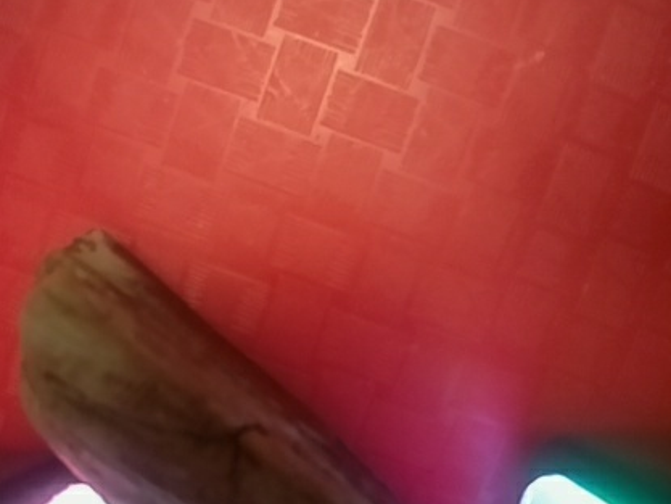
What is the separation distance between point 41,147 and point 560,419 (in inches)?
2.95

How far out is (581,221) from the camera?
6.8 cm

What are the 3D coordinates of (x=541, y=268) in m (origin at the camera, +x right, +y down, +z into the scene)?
(0.026, 0.002, 0.068)

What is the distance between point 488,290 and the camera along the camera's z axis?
0.068m

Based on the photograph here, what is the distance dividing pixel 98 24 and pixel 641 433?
0.285 feet

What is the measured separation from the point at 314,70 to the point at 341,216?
1.8cm

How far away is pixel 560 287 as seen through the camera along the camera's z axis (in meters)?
0.068

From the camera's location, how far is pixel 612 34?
67 mm

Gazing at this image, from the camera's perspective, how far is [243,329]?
0.217ft

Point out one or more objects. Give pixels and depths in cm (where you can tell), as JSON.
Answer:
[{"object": "wood chip", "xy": [227, 454]}, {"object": "red tray", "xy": [340, 68], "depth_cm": 6.5}]

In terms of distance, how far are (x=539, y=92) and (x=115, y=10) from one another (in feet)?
0.174

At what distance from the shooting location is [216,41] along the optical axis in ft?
0.211

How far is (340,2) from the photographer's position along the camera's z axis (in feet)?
0.213

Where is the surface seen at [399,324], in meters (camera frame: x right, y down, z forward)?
(0.008, 0.009, 0.067)

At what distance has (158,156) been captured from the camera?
6.4cm
